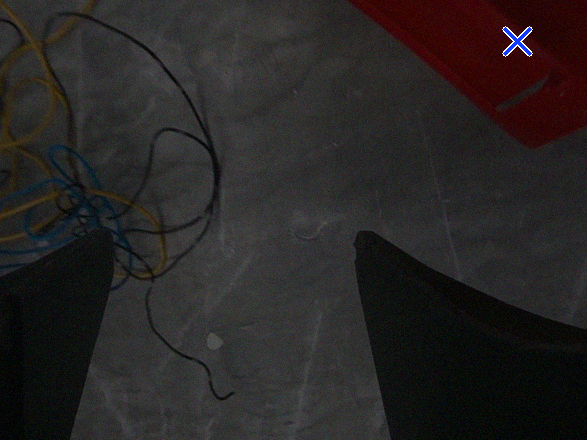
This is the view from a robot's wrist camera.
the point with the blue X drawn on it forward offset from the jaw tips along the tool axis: 2.1 cm.
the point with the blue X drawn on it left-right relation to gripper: Right.
